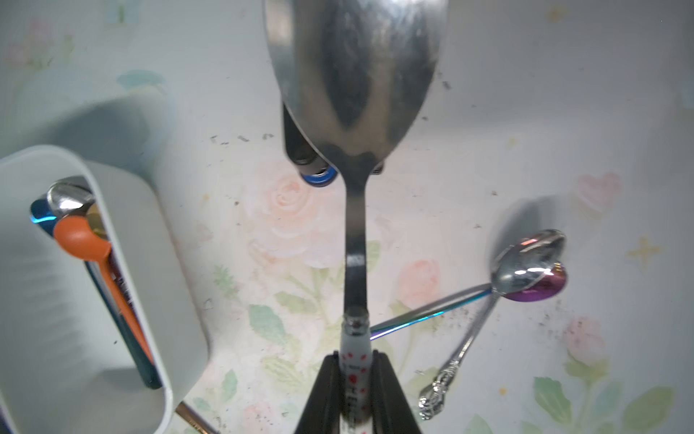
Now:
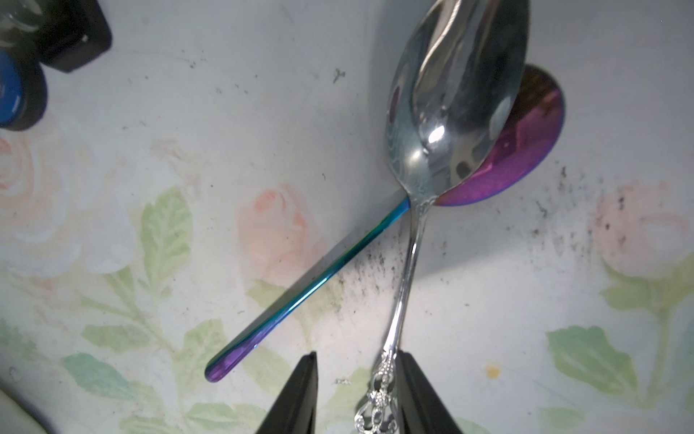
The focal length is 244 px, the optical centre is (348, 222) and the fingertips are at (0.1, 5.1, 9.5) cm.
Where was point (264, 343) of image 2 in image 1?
[385, 336]
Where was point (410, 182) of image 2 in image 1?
[498, 285]
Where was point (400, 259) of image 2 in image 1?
[476, 315]
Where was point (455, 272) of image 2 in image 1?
[500, 331]
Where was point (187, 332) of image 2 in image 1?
[342, 315]
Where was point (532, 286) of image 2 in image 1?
[533, 350]
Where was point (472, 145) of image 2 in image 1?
[531, 281]
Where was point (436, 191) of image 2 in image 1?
[512, 292]
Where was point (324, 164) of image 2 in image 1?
[456, 259]
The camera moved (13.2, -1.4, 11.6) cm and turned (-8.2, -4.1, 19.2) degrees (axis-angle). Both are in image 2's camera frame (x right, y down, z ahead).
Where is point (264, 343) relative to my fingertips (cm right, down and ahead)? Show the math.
Match in image 1: (385, 336)
Lens distortion: small
Without the rotation = (385, 336) rotated by (8.2, 4.1, -19.2) degrees = (429, 278)
Disparity in x = 429 − 264 = 165 px
Pixels from centre = 429 − 348 = 81 px
Depth = (focal length × move right − pixels from centre × move ahead) ÷ disparity = (244 × 13.2 − 81 × 11.6) ÷ 165 = (3220.8 − 939.6) ÷ 165 = 2281.2 ÷ 165 = 13.8 cm
Right of the camera ≈ -4.7 cm
Down from the camera ≈ 6.4 cm
From the fingertips = (right, down, depth) − fingertips = (-4.7, 6.4, 13.8) − (0.1, 5.1, 9.5) = (-4.8, 1.3, 4.3) cm
Would closing now pinch that exact spot? no
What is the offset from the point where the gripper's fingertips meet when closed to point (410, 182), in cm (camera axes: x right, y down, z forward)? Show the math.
Match in image 1: (498, 285)
Lens distortion: small
Without the rotation = (498, 285) rotated by (8.2, 4.1, -19.2) degrees = (528, 194)
Disparity in x = 528 − 410 = 118 px
Pixels from centre = 528 − 348 = 180 px
Depth = (focal length × move right − pixels from centre × move ahead) ÷ disparity = (244 × 13.2 − 180 × 11.6) ÷ 118 = (3220.8 − 2088) ÷ 118 = 1132.8 ÷ 118 = 9.6 cm
Right of the camera = (x − centre x) × depth ÷ focal length = (410 − 348) × 9.6 ÷ 244 = 2.4 cm
Down from the camera = (y − centre y) × depth ÷ focal length = (182 − 222) × 9.6 ÷ 244 = -1.6 cm
From the fingertips = (right, down, depth) − fingertips = (2.4, -1.6, 9.6) − (0.1, 5.1, 9.5) = (2.3, -6.7, 0.1) cm
Would closing now pinch that exact spot? no
